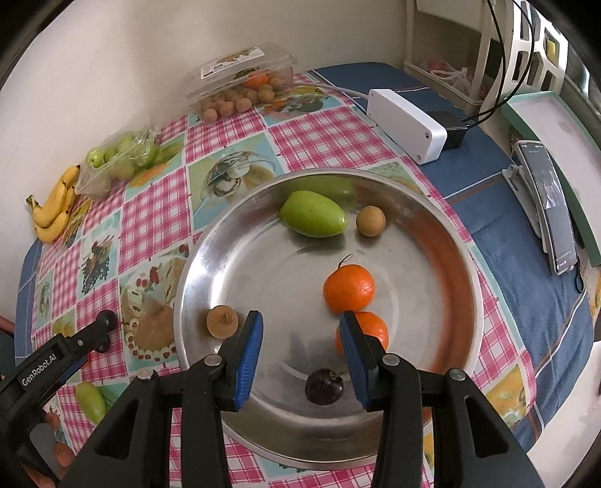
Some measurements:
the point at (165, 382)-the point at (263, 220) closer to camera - the point at (165, 382)
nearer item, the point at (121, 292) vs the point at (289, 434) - the point at (289, 434)
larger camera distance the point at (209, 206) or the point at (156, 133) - the point at (156, 133)
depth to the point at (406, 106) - 200 millimeters
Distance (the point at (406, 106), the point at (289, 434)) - 332 millimeters
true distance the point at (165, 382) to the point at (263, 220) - 159 millimeters
